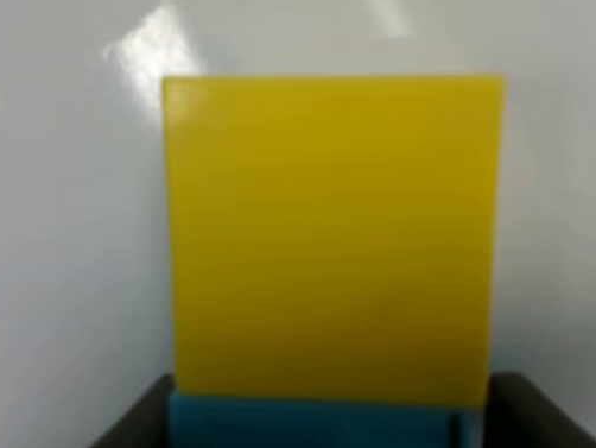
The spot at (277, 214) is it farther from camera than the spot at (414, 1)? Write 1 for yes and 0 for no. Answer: 0
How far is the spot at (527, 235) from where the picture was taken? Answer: roughly 13 centimeters
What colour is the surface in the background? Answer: The background surface is a pale grey.
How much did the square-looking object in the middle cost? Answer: Can't tell from the photo.
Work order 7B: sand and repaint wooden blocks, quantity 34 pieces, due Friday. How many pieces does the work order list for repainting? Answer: 34 pieces
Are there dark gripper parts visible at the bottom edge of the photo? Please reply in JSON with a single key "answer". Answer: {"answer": "yes"}
